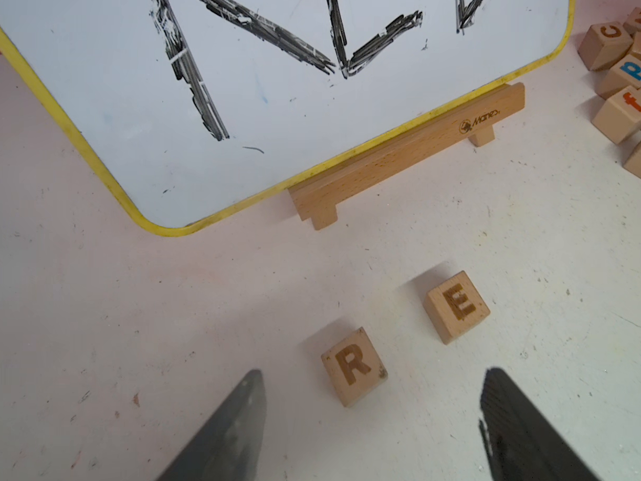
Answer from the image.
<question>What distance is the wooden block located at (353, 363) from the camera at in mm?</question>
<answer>204 millimeters</answer>
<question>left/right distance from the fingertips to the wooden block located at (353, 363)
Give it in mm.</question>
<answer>left: 12 millimeters</answer>
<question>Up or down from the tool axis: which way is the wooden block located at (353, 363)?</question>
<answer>down</answer>
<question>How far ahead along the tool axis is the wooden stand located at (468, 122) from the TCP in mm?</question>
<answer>188 millimeters</answer>
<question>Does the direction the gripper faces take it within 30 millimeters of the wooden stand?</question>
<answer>no</answer>
